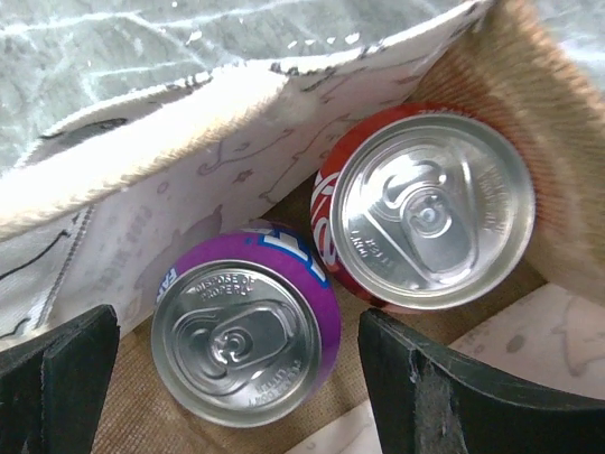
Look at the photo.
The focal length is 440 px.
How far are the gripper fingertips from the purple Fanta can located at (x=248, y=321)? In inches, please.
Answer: My estimate: 0.6 in.
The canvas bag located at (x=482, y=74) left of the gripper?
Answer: no
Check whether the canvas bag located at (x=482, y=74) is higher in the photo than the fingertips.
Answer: Yes.
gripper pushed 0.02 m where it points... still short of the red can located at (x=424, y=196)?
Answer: no
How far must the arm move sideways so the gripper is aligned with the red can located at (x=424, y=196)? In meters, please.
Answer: Around 0.049 m right.
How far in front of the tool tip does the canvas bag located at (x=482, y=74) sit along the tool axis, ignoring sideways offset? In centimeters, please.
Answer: 1.5 cm or so.
